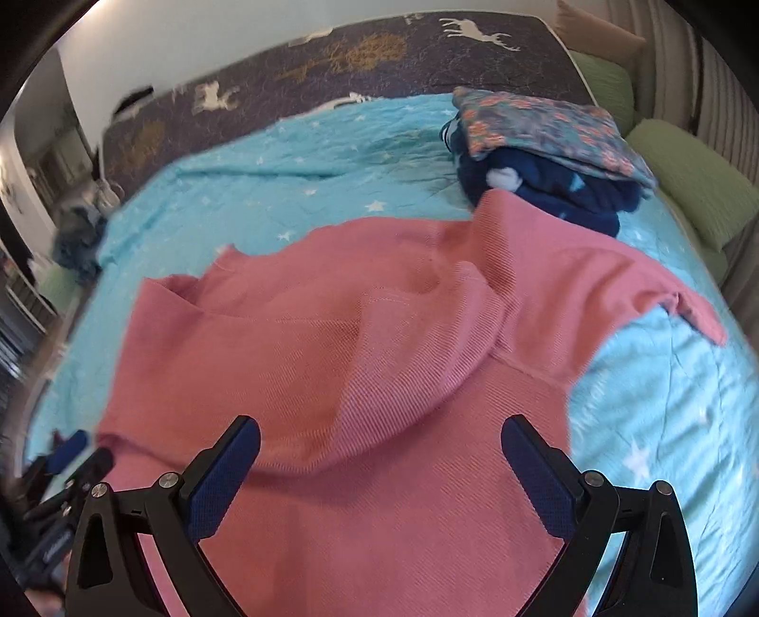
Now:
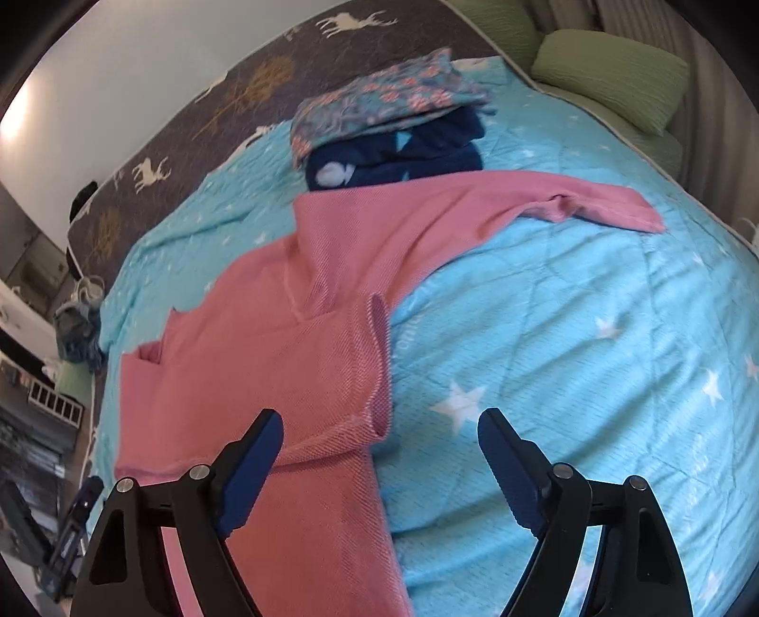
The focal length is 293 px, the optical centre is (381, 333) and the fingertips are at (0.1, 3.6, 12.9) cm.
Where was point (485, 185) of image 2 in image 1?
[641, 264]
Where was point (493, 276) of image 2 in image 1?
[647, 351]
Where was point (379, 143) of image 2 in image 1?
[557, 174]
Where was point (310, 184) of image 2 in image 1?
[472, 177]
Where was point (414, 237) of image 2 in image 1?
[590, 286]
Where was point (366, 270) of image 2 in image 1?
[554, 302]
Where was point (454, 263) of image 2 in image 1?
[626, 329]
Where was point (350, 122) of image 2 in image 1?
[548, 141]
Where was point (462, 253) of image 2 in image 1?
[630, 321]
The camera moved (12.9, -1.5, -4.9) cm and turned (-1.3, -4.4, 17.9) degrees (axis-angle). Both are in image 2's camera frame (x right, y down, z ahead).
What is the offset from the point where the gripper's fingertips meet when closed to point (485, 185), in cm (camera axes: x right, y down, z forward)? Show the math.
Match in image 1: (641, 264)
Lens distortion: too large to triangulate
Depth ≈ 21.7 cm
Right of the camera ≈ 8.9 cm
Down from the camera ≈ -12.7 cm
Offset = (right, down, depth) - fingertips = (8.9, -12.7, 21.7) - (0.1, 3.6, 12.9) = (8.8, -16.3, 8.8) cm
Between the fingers? no
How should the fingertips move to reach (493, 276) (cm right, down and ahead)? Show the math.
Match in image 1: (647, 351)
Lens distortion: too large to triangulate
Depth ≈ 18.3 cm
Right of the camera ≈ 7.5 cm
Down from the camera ≈ -3.8 cm
Offset = (right, down, depth) - fingertips = (7.5, -3.8, 18.3) - (0.1, 3.6, 12.9) = (7.4, -7.4, 5.4) cm
Between the fingers? no
